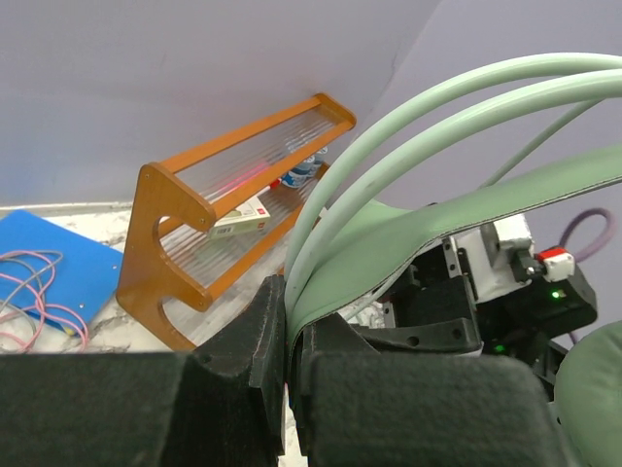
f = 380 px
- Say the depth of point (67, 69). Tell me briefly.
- Around 531 millimetres.
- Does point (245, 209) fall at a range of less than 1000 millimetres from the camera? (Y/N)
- Y.
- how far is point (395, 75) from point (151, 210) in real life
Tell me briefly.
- Around 676 millimetres, point to point.
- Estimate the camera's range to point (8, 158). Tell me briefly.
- It's roughly 592 millimetres from the lens.
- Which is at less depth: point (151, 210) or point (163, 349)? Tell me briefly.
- Point (151, 210) sits closer.
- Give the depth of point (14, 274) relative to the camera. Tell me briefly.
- It's 574 millimetres away.
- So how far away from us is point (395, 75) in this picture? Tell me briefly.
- Approximately 899 millimetres.
